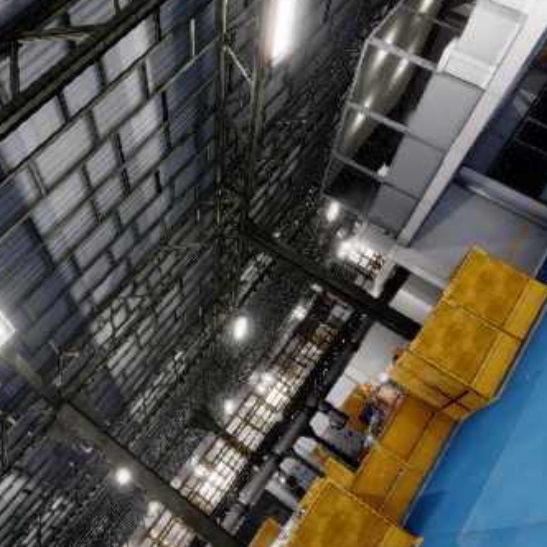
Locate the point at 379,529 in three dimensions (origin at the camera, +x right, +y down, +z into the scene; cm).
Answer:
(233, 589, 1230)

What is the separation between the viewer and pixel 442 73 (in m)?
13.4

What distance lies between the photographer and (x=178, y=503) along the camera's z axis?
10.8 metres

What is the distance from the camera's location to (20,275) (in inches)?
371

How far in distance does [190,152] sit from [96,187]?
344 centimetres

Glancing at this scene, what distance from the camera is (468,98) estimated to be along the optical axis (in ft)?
44.3

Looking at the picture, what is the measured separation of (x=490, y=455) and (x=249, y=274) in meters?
14.9

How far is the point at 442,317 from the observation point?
1523 centimetres

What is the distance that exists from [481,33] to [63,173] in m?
9.30

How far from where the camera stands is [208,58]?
37.7 ft

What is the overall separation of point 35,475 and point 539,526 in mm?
13431

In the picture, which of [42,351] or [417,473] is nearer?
[42,351]

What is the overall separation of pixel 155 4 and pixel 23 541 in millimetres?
18633

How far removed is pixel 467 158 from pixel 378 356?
12.3 metres

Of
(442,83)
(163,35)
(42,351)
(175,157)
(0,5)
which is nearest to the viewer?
(0,5)

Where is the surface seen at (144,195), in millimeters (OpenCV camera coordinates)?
(-3082, -1809, 12097)

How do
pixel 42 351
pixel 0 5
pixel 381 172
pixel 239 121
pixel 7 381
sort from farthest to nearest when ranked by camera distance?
pixel 381 172 > pixel 239 121 > pixel 42 351 > pixel 7 381 > pixel 0 5

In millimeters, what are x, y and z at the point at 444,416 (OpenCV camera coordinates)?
(4719, 4140, 15926)

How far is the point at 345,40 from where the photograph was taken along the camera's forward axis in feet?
61.6

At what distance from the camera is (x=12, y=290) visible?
943 centimetres

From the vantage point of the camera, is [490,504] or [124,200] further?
[124,200]

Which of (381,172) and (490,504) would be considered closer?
(490,504)

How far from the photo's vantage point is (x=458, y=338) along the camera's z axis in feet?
49.1
